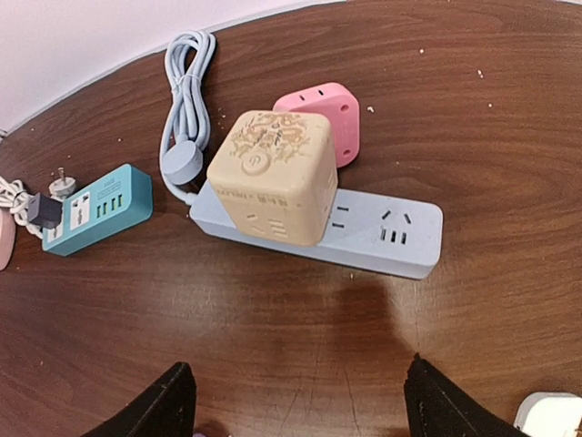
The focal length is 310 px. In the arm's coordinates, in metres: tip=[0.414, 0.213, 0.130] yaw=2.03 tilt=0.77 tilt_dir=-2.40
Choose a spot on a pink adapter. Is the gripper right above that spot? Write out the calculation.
Pink adapter: pixel (330, 100)
Where the gripper would land: (345, 345)
Offset right in the image ≈ 0.008 m (measured in the arm's xy plane; from this camera angle, the point appears left of the landing spot)
Offset up in the image ≈ 0.148 m
Image right, in the arm's axes = (cos(yaw), sin(yaw)) = (cos(2.03), sin(2.03)) = (-0.443, 0.896)
Image up, in the arm's axes = (-sin(yaw), cos(yaw)) = (-0.896, -0.443)
Move = offset right × image right + offset up × image up = 0.008 × (-0.443, 0.896) + 0.148 × (-0.896, -0.443) = (-0.136, -0.058) m
New position = tip + move = (0.414, 0.213) + (-0.136, -0.058) = (0.278, 0.155) m
Length of the move = √((-0.136)² + (-0.058)²) = 0.148 m
Lined up (within 0.02 m)? 0.148 ≥ 0.02, so no
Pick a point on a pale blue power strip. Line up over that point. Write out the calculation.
Pale blue power strip: pixel (115, 202)
Where the gripper would land: (345, 345)
Offset right in the image ≈ -0.196 m
Offset up in the image ≈ 0.117 m
Image right, in the arm's axes = (cos(yaw), sin(yaw)) = (cos(2.03), sin(2.03)) = (-0.443, 0.896)
Image up, in the arm's axes = (-sin(yaw), cos(yaw)) = (-0.896, -0.443)
Move = offset right × image right + offset up × image up = -0.196 × (-0.443, 0.896) + 0.117 × (-0.896, -0.443) = (-0.018, -0.227) m
New position = tip + move = (0.414, 0.213) + (-0.018, -0.227) = (0.396, -0.014) m
Length of the move = √((-0.018)² + (-0.227)²) = 0.228 m
Already lined up (within 0.02 m)? 0.228 ≥ 0.02, so no
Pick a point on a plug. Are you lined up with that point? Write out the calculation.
Plug: pixel (45, 209)
Where the gripper would land: (345, 345)
Offset right in the image ≈ -0.290 m
Offset up in the image ≈ 0.112 m
Image right, in the arm's axes = (cos(yaw), sin(yaw)) = (cos(2.03), sin(2.03)) = (-0.443, 0.896)
Image up, in the arm's axes = (-sin(yaw), cos(yaw)) = (-0.896, -0.443)
Move = offset right × image right + offset up × image up = -0.290 × (-0.443, 0.896) + 0.112 × (-0.896, -0.443) = (0.028, -0.309) m
New position = tip + move = (0.414, 0.213) + (0.028, -0.309) = (0.442, -0.096) m
Length of the move = √(0.028² + (-0.309)²) = 0.310 m
Lined up (within 0.02 m)? 0.310 ≥ 0.02, so no
